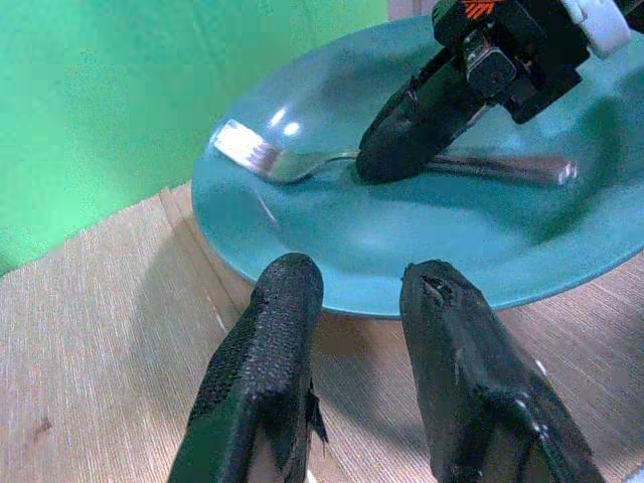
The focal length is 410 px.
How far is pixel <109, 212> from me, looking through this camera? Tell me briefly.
Around 33.0 centimetres.
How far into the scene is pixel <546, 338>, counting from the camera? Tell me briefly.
18.1 centimetres or so.
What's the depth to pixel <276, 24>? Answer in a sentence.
I'd estimate 32.0 centimetres.
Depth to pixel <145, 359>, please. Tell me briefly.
Around 22.9 centimetres.
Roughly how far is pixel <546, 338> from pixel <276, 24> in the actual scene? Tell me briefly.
roughly 28.7 centimetres
